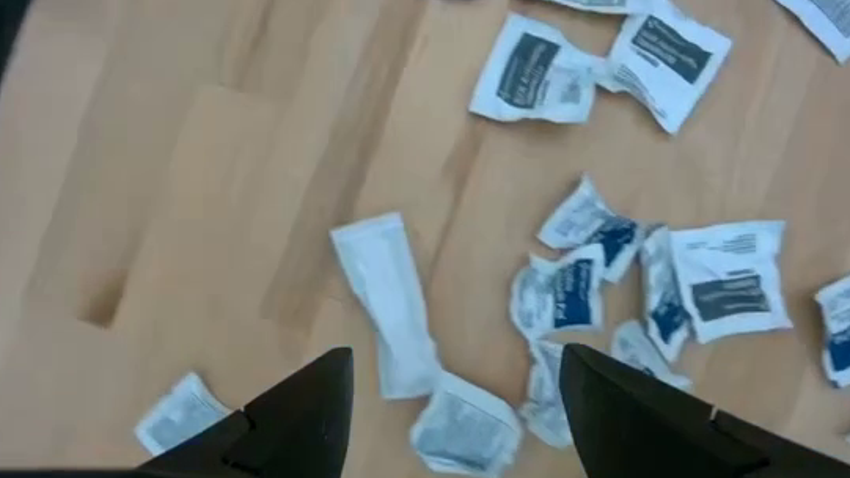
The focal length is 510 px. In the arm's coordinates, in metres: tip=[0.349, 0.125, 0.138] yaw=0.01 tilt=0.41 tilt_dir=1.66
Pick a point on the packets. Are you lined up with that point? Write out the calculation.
Packets: at (577, 291)
Spot straight below the gripper: (437, 330)
Error right in the picture ≈ 0.066 m
Error up in the picture ≈ 0.019 m
Picture right, in the arm's axes = (cos(yaw), sin(yaw)) = (cos(0.01), sin(0.01)) = (1.000, 0.010)
Picture up, in the arm's axes = (-sin(yaw), cos(yaw)) = (-0.010, 1.000)
Move = error right × picture right + error up × picture up = 0.066 × (1.000, 0.010) + 0.019 × (-0.010, 1.000) = (0.066, 0.020) m
New position = tip + move = (0.349, 0.125) + (0.066, 0.020) = (0.415, 0.145) m
Distance to move = √(0.066² + 0.020²) = 0.069 m
Lined up (within 0.02 m)? 0.069 ≥ 0.02, so no
